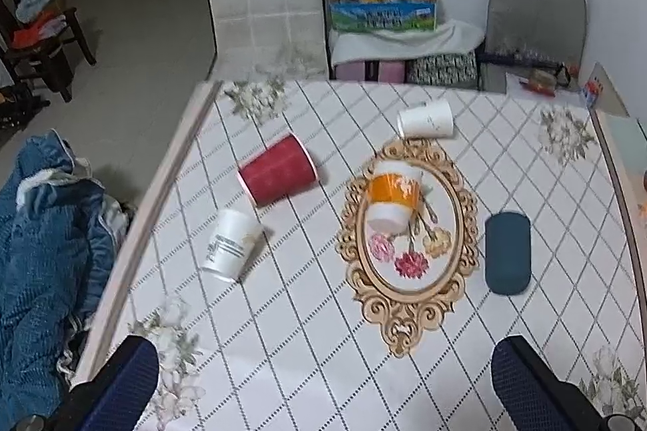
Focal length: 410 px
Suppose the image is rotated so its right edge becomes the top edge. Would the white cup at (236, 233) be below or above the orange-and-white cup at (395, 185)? below
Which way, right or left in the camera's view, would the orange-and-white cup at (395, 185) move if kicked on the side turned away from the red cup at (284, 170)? left
